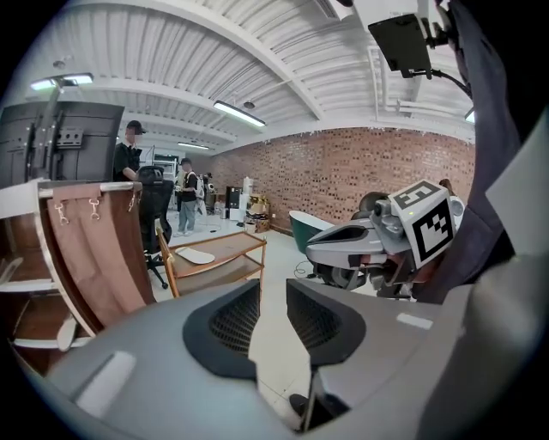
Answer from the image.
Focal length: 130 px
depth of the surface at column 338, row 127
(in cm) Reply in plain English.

From where the picture was taken, the surface at column 338, row 127 is about 215.7 centimeters away.

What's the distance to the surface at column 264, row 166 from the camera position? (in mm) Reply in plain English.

From the lens, the surface at column 264, row 166 is about 3494 millimeters away.

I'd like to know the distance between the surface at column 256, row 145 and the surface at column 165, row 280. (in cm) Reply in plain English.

The actual distance between the surface at column 256, row 145 and the surface at column 165, row 280 is close to 390.2 centimeters.

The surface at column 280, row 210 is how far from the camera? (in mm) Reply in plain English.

Seen from the camera, the surface at column 280, row 210 lies at a depth of 3322 millimeters.

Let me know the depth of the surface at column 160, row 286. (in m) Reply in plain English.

In this image, the depth of the surface at column 160, row 286 is roughly 1.021 meters.

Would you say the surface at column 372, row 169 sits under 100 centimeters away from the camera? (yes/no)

no

